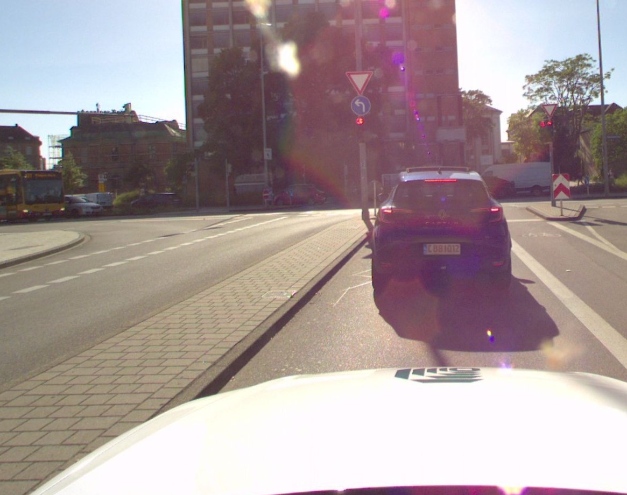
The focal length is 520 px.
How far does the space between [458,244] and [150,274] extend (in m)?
5.41

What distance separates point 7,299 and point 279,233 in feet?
23.0

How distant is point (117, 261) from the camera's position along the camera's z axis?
38.7ft

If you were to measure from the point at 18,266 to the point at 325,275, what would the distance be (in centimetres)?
813

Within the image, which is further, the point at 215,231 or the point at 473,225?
the point at 215,231

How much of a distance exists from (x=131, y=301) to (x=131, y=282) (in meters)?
1.81

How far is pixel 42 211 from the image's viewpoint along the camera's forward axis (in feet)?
112

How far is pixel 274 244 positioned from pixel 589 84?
62.1 meters

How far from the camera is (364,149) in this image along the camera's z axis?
54432 millimetres

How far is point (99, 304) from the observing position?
7573 millimetres

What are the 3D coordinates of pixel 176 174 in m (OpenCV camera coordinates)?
(-15.81, -9.13, 68.15)

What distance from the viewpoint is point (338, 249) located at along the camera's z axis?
993cm

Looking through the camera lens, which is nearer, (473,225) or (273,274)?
(473,225)

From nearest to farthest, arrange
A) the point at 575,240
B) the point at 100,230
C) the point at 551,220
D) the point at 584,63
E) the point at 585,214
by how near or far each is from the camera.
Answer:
the point at 575,240 → the point at 551,220 → the point at 585,214 → the point at 100,230 → the point at 584,63

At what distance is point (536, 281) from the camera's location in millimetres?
6679

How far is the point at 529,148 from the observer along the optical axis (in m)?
72.9

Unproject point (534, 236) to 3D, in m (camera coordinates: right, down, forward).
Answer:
(5.01, -0.19, 11.15)

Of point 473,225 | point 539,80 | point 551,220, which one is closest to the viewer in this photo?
point 473,225

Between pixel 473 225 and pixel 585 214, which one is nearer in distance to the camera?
pixel 473 225

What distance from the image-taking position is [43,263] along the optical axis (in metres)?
12.7

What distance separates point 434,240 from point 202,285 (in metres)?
3.58

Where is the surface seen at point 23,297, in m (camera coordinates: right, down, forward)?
(-3.93, 0.61, 8.70)

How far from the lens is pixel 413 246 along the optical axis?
20.5 feet
